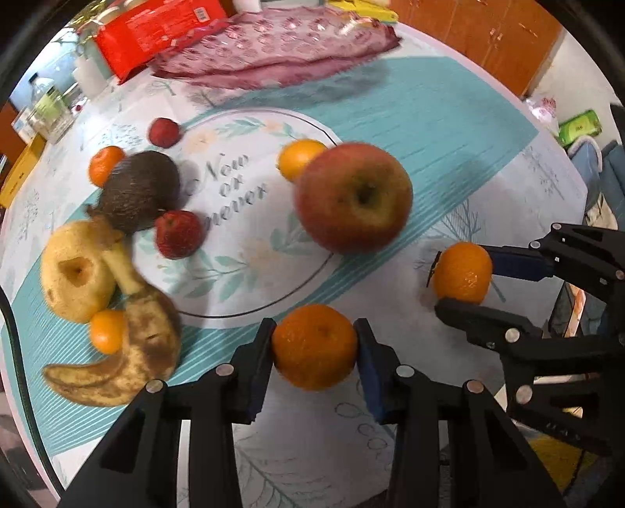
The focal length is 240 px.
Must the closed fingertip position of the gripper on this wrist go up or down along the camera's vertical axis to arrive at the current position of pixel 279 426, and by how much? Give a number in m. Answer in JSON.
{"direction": "down", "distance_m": 0.062}

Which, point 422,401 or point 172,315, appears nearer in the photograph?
point 422,401

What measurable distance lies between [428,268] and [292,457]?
0.15m

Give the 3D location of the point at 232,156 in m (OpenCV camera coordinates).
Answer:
(-0.065, -0.090, 0.178)

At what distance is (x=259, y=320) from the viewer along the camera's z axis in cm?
14.0

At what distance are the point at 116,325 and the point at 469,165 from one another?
315mm

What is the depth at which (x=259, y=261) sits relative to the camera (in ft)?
0.49

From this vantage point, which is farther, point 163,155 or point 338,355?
point 163,155

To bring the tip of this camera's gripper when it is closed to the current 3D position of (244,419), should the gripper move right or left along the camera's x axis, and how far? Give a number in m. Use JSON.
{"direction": "left", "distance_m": 0.022}

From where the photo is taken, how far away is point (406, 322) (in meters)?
0.14

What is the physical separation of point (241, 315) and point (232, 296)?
0.53 inches

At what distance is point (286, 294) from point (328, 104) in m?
0.19

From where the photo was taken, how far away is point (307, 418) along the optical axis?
12.2 centimetres

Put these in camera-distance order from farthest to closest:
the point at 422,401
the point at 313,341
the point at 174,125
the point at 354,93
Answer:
the point at 354,93
the point at 174,125
the point at 313,341
the point at 422,401

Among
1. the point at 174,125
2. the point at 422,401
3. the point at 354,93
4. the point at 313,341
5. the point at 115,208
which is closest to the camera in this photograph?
the point at 422,401

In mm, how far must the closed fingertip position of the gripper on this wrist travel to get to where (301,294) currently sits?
23

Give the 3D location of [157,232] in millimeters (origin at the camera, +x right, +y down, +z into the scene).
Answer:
(-98, -21, 129)

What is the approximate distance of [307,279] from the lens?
14.8cm

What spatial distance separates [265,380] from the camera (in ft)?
0.29

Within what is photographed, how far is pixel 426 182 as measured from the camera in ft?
0.56

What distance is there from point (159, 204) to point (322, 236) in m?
0.11

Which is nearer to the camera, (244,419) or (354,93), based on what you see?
(244,419)

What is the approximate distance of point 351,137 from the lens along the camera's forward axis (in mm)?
185

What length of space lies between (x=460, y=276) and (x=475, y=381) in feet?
0.19

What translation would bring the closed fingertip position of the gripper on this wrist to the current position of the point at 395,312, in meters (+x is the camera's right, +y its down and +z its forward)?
(0.053, -0.005, 0.011)

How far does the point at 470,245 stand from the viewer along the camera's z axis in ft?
0.36

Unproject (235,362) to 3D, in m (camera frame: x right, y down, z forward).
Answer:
(-0.029, 0.038, 0.085)
